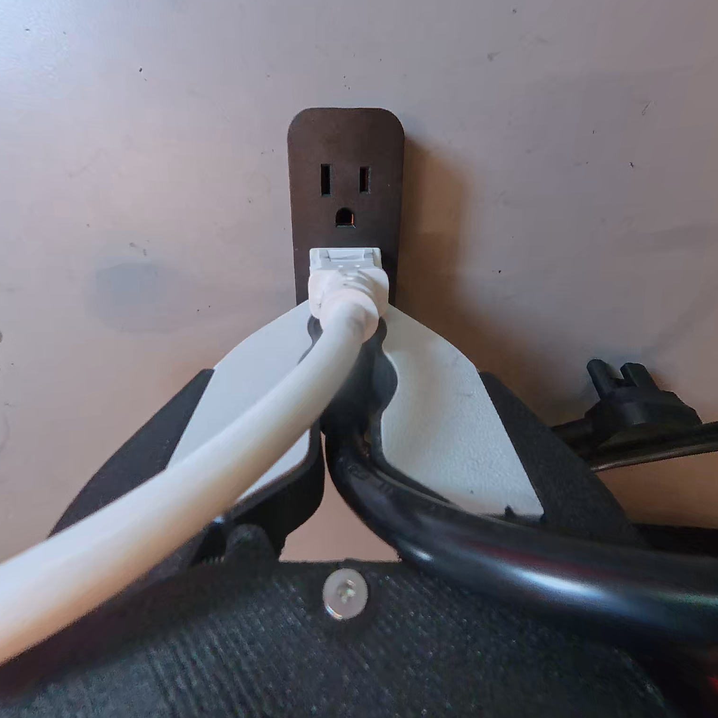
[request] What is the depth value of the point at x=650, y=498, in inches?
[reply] Depth: 9.5 in.
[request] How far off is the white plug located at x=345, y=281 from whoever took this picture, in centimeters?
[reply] I'd say 10.0 cm.
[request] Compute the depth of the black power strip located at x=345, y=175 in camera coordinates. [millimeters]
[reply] It's about 123 mm away.
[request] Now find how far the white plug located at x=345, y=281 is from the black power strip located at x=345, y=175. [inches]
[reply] That's roughly 1.8 in.
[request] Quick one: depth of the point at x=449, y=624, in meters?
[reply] I'd say 0.050 m.
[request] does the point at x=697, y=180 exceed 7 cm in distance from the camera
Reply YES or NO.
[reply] YES
